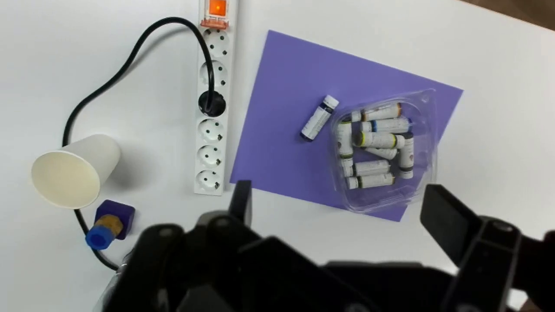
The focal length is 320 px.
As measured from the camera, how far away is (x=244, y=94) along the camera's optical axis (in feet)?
1.654

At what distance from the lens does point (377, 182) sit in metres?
0.530

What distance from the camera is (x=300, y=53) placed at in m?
0.484

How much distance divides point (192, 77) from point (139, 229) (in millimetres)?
302

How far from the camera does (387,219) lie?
0.612 metres

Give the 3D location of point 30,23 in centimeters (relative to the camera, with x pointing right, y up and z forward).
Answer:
(-34.9, 18.9, 44.8)

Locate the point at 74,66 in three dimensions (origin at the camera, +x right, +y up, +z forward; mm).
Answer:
(-303, 135, 474)

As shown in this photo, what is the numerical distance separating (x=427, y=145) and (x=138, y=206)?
1.694ft

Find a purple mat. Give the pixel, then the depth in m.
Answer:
(277, 108), 0.515 m

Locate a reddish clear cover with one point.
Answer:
[214,23]

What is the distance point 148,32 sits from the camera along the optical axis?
42.6 centimetres

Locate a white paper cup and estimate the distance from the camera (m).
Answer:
[102, 156], 0.456 m

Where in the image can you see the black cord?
[104,87]

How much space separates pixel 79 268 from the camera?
0.617 meters

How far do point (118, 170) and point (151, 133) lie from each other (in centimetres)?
9.2

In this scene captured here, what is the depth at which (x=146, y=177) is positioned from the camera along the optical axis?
55.0 cm

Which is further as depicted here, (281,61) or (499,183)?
(499,183)

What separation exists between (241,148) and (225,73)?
0.132 meters

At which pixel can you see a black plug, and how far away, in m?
(215,105), 0.463 m

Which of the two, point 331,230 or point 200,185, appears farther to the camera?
point 331,230

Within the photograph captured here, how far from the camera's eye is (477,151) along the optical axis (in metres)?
0.565
